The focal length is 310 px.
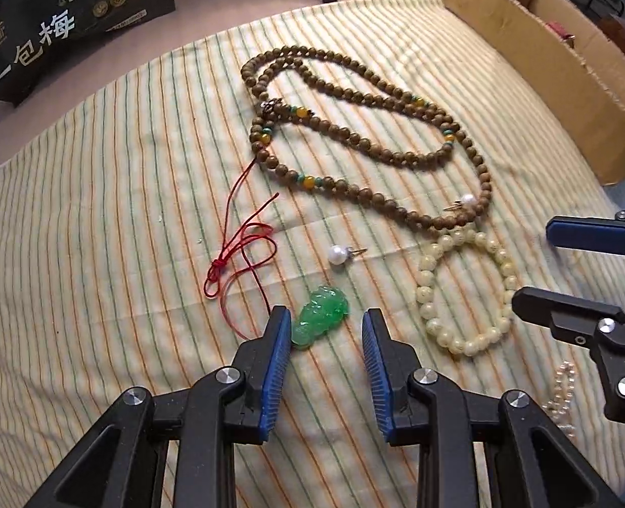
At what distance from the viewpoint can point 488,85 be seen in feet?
0.612

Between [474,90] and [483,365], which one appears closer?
[483,365]

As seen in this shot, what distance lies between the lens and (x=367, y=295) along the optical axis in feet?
0.449

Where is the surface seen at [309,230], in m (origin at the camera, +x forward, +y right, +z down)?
(0.146, -0.001, -0.011)

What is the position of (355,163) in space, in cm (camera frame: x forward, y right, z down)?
(15.8, 2.3, -4.7)

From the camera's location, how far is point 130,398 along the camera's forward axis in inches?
2.63

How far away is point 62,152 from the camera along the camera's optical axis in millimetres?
162

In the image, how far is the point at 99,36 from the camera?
20.1 centimetres

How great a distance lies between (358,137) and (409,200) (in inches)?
1.72

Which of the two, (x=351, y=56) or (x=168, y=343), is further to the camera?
(x=351, y=56)

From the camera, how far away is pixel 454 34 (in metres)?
0.212

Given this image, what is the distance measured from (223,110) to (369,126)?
0.089 meters

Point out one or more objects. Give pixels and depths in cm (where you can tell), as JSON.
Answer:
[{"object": "red cord", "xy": [242, 248]}, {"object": "green jade pendant", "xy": [321, 317], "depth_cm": 13.2}, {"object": "long brown bead necklace", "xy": [364, 141]}, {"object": "cream bead bracelet", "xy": [465, 293]}]

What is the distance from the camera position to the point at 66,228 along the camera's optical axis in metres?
0.143

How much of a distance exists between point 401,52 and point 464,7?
0.120m

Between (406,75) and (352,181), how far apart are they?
103 mm

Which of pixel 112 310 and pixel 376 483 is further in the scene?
pixel 112 310

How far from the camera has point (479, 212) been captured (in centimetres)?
14.5
